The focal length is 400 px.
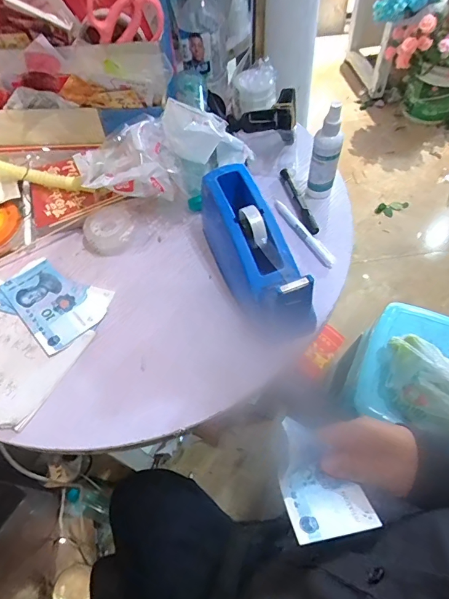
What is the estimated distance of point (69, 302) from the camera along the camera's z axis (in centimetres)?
50.7

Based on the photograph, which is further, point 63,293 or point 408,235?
point 408,235

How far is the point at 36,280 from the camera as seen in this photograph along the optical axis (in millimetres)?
524

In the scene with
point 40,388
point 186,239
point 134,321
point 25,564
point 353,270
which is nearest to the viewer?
point 40,388

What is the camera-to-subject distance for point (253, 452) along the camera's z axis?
1.125 metres

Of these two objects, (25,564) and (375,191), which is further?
(375,191)

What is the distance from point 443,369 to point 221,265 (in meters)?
0.422

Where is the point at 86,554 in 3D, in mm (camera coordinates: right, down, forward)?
(-338, 623, 969)

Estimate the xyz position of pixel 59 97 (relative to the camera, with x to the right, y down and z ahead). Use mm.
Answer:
(-236, -289, 567)

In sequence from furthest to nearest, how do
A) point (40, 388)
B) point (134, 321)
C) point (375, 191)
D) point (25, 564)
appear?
point (375, 191), point (25, 564), point (134, 321), point (40, 388)

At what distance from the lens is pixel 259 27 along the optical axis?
0.712 metres

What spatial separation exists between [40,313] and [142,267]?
0.141 meters

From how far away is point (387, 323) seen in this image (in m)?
0.779

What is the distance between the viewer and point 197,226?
573mm

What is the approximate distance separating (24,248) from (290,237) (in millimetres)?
376

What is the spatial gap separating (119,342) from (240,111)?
0.430 m

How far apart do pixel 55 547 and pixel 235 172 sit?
0.996 m

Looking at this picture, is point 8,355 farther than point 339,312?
No

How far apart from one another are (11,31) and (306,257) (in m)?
0.502

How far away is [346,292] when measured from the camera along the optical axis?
132.9 cm

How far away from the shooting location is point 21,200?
583mm

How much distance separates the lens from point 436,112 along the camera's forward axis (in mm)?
1698

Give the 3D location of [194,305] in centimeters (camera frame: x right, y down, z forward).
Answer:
(-3.8, 0.8, 50.7)
